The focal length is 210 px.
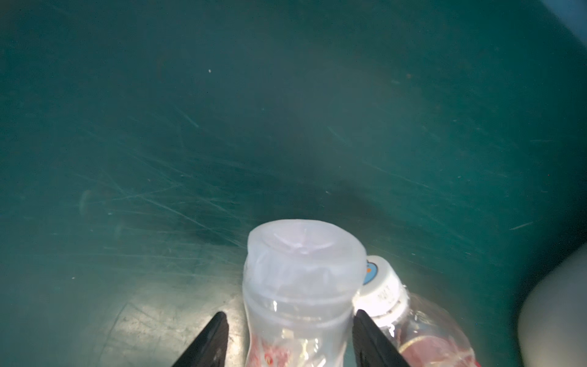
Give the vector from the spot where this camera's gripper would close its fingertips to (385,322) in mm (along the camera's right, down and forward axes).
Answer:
(48, 8, 9)

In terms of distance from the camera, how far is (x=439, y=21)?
0.441ft

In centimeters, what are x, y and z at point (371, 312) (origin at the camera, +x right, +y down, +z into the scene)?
(4.0, 5.4, 10.1)

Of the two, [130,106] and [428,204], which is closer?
[130,106]

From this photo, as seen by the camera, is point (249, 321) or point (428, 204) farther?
point (428, 204)

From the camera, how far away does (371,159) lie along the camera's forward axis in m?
0.137

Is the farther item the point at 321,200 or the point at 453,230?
the point at 453,230

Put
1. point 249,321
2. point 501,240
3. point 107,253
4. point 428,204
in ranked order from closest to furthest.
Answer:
point 249,321 → point 107,253 → point 428,204 → point 501,240

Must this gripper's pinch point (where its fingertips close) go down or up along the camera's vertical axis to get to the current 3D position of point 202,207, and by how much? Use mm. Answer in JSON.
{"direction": "up", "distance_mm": 45}

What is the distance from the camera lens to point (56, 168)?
0.334 feet

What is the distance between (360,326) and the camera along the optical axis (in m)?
0.081

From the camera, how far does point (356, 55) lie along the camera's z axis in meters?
0.126

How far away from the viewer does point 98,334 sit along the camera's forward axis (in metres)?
0.116

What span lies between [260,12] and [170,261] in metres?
0.140

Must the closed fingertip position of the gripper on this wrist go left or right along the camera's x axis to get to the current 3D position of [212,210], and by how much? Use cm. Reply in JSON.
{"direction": "left", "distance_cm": 4.5}

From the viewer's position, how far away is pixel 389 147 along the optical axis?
13.9 centimetres

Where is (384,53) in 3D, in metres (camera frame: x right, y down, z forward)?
(0.059, -0.084, 0.130)

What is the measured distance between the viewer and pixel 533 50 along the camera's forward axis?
6.01 inches

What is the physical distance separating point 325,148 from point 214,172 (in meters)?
0.069

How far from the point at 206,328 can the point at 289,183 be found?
0.080 meters

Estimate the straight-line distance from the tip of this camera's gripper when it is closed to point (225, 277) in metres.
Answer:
0.051

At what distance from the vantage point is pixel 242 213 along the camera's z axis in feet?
0.406

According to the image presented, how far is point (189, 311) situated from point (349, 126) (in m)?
0.146

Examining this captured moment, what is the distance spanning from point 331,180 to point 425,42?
0.344 feet

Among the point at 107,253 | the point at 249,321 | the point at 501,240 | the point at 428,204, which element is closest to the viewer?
the point at 249,321

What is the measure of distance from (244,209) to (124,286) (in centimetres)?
7.7

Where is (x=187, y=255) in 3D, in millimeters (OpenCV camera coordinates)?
(-60, 32, 120)
